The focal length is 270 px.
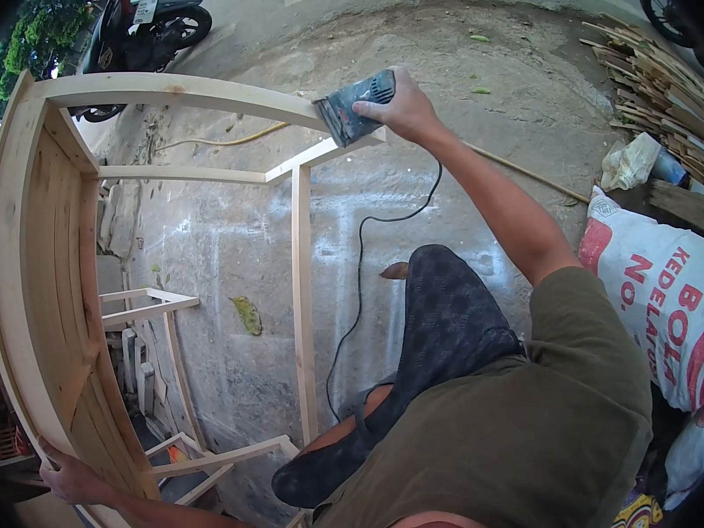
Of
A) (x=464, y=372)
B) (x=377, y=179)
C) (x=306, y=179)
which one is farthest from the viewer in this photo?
(x=377, y=179)

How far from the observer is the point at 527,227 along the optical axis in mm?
304

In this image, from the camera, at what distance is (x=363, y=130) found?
424mm

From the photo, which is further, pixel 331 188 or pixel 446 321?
pixel 331 188

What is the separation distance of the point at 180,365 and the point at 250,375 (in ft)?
1.86

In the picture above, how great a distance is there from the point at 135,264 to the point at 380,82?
5.958 ft

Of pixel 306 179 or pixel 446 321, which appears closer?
pixel 446 321

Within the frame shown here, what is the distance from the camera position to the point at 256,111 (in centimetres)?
37.2

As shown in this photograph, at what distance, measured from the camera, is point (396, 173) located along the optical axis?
791mm

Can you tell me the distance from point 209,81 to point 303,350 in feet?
2.25

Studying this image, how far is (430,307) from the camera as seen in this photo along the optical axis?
0.58m

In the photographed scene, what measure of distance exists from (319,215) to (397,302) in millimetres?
381

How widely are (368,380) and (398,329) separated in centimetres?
21.8

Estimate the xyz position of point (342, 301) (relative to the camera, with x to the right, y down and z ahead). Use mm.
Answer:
(-31, 121, 880)

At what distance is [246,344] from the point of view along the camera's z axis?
3.427ft

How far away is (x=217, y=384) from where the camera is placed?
1161 mm

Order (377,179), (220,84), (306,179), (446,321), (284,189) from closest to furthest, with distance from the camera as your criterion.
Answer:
1. (220,84)
2. (446,321)
3. (306,179)
4. (377,179)
5. (284,189)

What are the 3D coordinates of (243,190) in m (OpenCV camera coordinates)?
(-0.434, -0.293, 0.996)

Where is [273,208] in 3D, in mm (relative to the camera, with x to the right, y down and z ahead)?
(-288, -205, 957)

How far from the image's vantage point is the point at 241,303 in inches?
40.34

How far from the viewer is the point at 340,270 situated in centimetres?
87.3

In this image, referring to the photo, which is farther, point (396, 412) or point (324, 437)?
point (324, 437)

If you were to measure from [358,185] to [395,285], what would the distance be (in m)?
0.34
